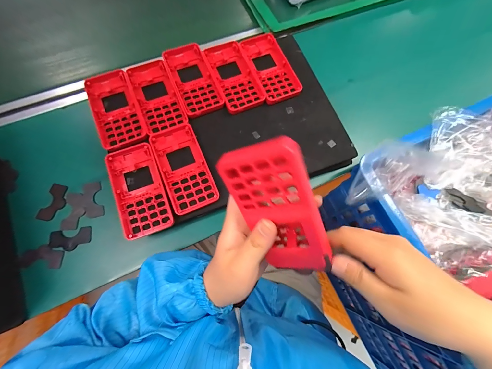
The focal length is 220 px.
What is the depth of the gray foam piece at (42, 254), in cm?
30.3
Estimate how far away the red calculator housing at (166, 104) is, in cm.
33.6
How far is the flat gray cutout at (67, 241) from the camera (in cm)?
31.5
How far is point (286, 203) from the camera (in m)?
0.174
